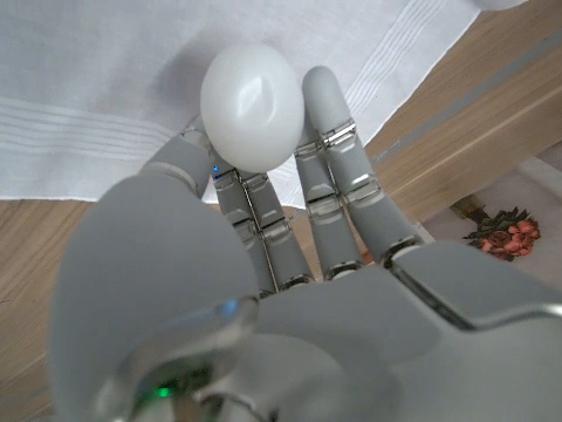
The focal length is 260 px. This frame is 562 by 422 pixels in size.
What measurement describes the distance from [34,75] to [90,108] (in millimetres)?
28

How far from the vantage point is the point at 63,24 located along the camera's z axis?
0.390ft

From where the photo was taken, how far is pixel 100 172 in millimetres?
181

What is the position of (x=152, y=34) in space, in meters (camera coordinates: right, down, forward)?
(-0.071, -0.089, 0.138)

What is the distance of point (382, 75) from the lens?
0.745ft

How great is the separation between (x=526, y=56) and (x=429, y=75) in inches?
4.38

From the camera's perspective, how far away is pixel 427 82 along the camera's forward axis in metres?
0.254

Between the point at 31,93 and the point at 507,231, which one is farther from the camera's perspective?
the point at 507,231

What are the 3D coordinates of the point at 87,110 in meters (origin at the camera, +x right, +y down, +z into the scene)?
(-0.121, -0.057, 0.150)

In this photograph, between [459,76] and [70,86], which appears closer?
[70,86]

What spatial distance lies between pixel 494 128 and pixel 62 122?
0.457 meters

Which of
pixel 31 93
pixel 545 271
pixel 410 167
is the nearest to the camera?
pixel 31 93

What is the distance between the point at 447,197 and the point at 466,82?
0.791 feet

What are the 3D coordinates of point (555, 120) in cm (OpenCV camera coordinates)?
(37.2, -11.3, 41.5)

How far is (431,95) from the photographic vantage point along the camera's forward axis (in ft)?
0.887

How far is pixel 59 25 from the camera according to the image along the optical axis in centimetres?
11.8

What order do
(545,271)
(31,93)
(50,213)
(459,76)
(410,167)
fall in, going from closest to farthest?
(31,93)
(50,213)
(459,76)
(410,167)
(545,271)

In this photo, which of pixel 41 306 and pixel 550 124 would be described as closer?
pixel 41 306

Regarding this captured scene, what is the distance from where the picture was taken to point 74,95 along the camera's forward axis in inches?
5.54

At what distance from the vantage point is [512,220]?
18.12 inches

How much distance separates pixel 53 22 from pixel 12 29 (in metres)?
0.018

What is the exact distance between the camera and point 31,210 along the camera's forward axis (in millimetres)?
178

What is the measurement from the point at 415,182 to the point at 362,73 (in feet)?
0.722
